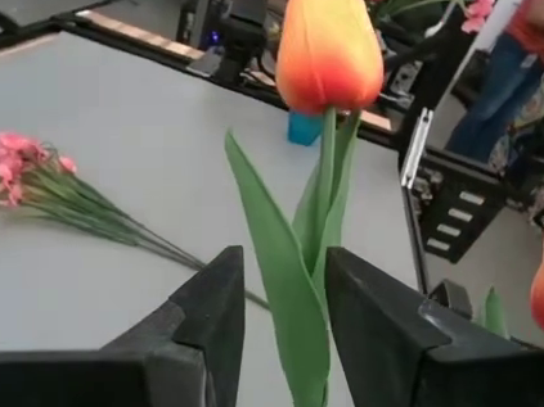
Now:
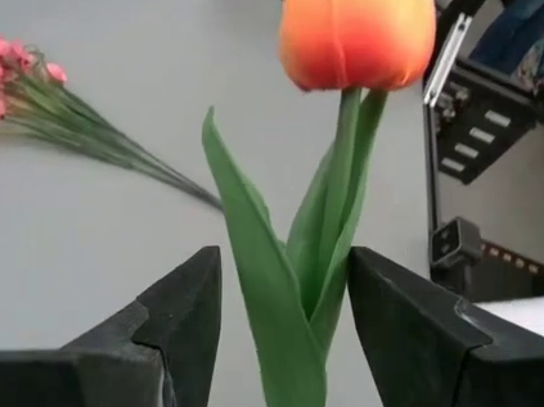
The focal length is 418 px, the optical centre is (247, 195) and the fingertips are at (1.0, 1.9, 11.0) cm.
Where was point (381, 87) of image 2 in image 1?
[348, 105]
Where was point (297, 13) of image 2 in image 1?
[287, 55]
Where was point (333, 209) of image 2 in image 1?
[324, 198]
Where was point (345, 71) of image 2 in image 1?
[323, 92]
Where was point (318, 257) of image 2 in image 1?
[315, 240]
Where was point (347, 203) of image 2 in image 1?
[332, 193]
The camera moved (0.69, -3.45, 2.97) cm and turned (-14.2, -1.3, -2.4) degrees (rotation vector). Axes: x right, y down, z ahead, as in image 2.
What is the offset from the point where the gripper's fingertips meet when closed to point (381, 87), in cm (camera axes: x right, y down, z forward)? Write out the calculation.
Same point in image 1: (348, 105)
Lens distortion: small
Without the rotation = (348, 105) rotated by (14.2, 1.3, 2.4) degrees = (374, -8)
Disparity in y = -8 - 87 = -95 px
Pixels from centre = -8 - 195 = -203 px
Depth = (focal length · move down - pixels from centre · move ahead) / disparity = (418 · (-3.45) - (-203) · 2.97) / (-95) = (-1442.1 - (-602.91)) / (-95) = -839.19 / (-95) = 8.8 cm
Right of the camera = (x - centre x) · depth / focal length = (381 - 247) · 8.8 / 418 = 2.8 cm
Down from the camera = (y - centre y) · depth / focal length = (87 - 195) · 8.8 / 418 = -2.3 cm
From the fingertips = (right, down, depth) - fingertips = (2.8, -2.3, 8.8) - (1.0, 1.9, 11.0) = (1.8, -4.2, -2.2) cm
Between the fingers? no
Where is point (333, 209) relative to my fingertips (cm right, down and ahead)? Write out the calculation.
Same point in image 1: (324, 198)
Lens distortion: small
Without the rotation = (324, 198) rotated by (14.2, 1.3, 2.4) degrees = (338, 96)
Disparity in y = 96 - 209 = -113 px
Pixels from centre = 96 - 195 = -99 px
Depth = (focal length · move down - pixels from centre · move ahead) / disparity = (418 · (-3.45) - (-99) · 2.97) / (-113) = (-1442.1 - (-294.03)) / (-113) = -1148.07 / (-113) = 10.2 cm
Right of the camera = (x - centre x) · depth / focal length = (333 - 247) · 10.2 / 418 = 2.1 cm
Down from the camera = (y - centre y) · depth / focal length = (209 - 195) · 10.2 / 418 = 0.3 cm
From the fingertips = (right, down, depth) - fingertips = (2.1, 0.3, 10.2) - (1.0, 1.9, 11.0) = (1.1, -1.6, -0.8) cm
Between the fingers? maybe
